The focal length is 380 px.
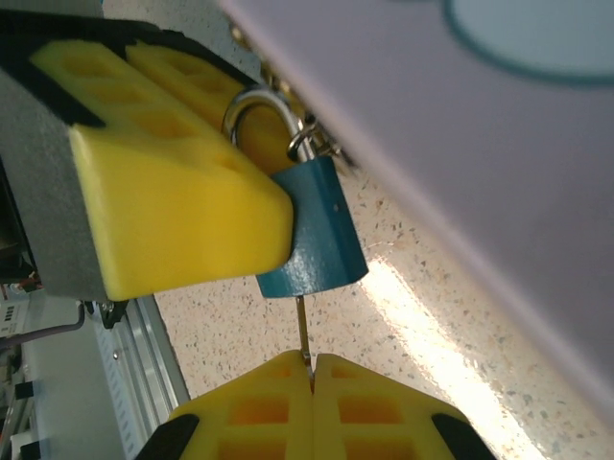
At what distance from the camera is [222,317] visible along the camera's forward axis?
9.95 inches

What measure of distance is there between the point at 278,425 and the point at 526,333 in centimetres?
9.6

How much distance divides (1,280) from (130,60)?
37.0cm

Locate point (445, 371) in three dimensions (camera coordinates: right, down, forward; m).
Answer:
(0.052, 0.052, 0.142)

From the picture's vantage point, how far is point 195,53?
105mm

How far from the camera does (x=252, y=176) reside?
0.224 feet

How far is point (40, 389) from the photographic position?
2.167 ft

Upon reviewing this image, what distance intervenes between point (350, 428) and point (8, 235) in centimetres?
10.8

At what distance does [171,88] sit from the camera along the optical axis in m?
0.086

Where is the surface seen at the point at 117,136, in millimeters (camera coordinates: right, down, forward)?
(-31, -16, 61)

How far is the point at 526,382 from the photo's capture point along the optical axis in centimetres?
12.3

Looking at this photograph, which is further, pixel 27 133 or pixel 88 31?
pixel 88 31

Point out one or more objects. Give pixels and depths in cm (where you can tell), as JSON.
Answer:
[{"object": "thin key", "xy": [303, 331]}, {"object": "small teal padlock", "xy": [321, 240], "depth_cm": 7.3}, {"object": "pale tin box", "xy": [460, 144]}]

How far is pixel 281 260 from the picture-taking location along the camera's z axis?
0.247 feet

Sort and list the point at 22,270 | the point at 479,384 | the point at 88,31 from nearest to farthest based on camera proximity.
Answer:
the point at 88,31
the point at 479,384
the point at 22,270

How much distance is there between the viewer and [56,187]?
2.68 inches

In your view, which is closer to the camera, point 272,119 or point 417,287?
point 272,119
